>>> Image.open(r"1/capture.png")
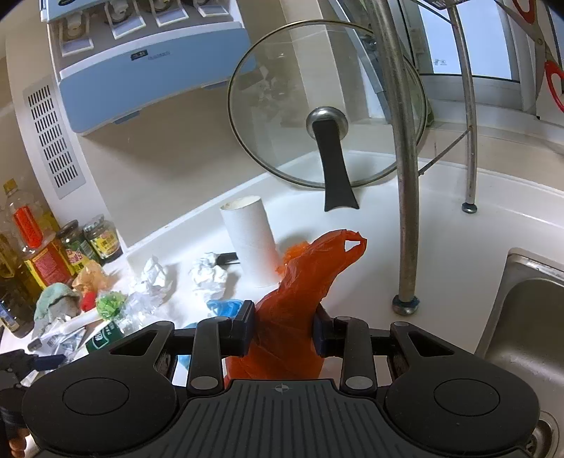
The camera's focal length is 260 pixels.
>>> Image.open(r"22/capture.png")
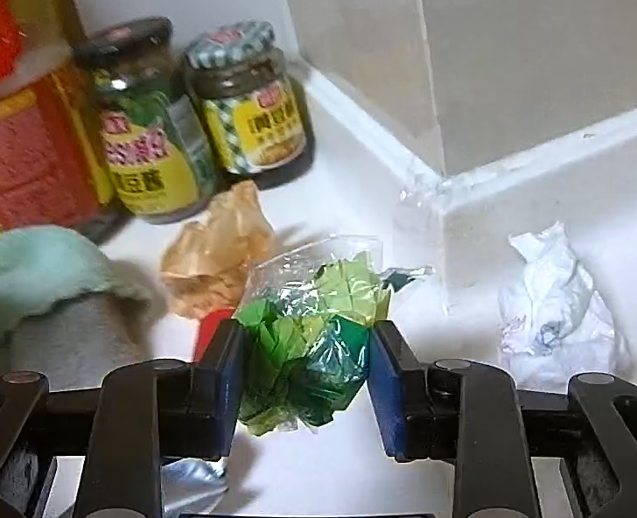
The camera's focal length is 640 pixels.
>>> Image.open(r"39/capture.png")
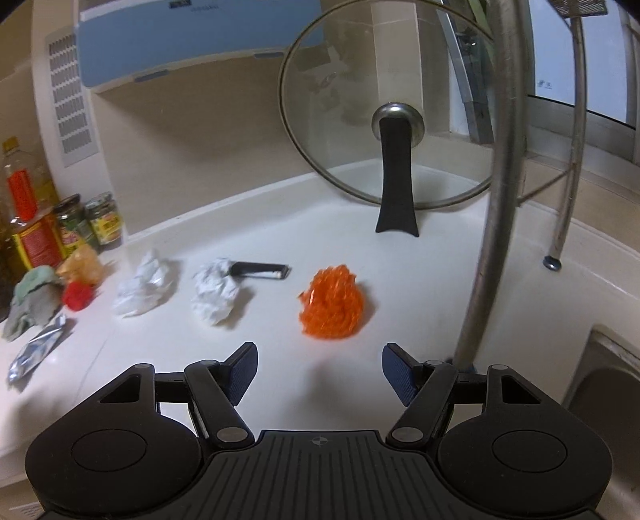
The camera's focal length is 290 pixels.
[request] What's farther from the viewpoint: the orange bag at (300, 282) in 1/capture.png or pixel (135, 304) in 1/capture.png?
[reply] It's pixel (135, 304) in 1/capture.png.
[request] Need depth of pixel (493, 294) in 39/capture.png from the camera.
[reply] Looks like 153 mm.
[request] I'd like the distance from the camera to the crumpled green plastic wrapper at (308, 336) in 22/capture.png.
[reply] Estimated at 136 mm.
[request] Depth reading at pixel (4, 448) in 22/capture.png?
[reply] It's 70 mm away.
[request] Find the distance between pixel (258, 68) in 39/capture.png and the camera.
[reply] Around 348 mm.
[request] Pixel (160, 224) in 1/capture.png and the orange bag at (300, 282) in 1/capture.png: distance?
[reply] The distance is about 370 mm.
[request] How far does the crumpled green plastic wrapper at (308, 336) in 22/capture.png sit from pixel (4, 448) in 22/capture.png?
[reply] Looks like 75 mm.
